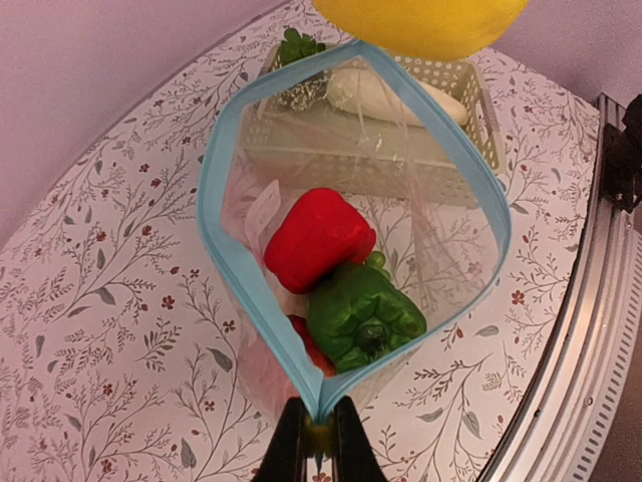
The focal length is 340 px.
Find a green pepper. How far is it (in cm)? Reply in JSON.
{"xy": [362, 318], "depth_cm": 20.7}
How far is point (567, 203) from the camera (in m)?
0.393
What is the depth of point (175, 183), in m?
0.432
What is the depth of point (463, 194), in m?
0.386
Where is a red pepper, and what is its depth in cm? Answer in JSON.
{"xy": [324, 233], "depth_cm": 26.1}
